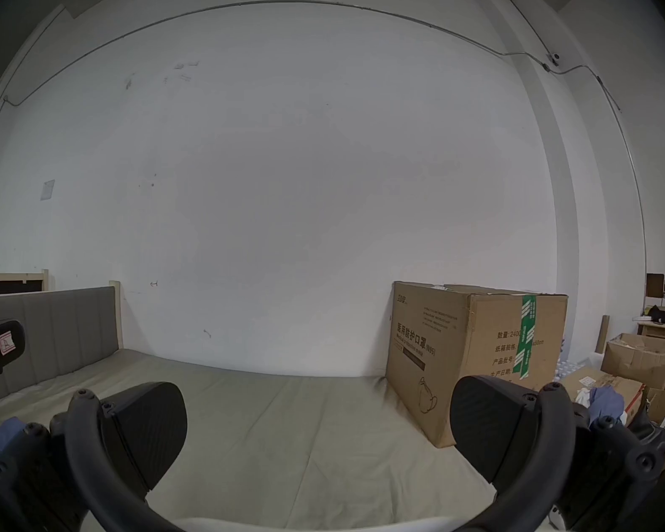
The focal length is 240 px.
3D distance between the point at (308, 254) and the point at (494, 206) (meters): 1.165
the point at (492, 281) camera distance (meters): 1.238
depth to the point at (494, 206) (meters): 1.233
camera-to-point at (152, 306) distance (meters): 1.038
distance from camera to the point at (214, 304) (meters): 1.081
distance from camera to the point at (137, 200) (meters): 1.027
